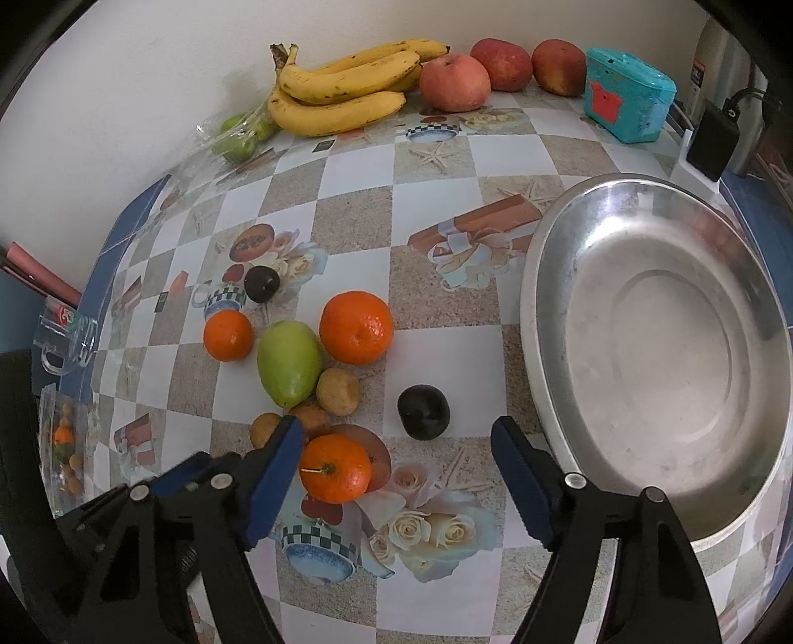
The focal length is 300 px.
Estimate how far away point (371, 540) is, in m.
0.138
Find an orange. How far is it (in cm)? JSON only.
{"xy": [356, 323], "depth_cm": 14.9}
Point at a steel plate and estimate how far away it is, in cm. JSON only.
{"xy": [656, 345], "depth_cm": 13.2}
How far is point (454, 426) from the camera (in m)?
0.151
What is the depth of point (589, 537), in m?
0.049
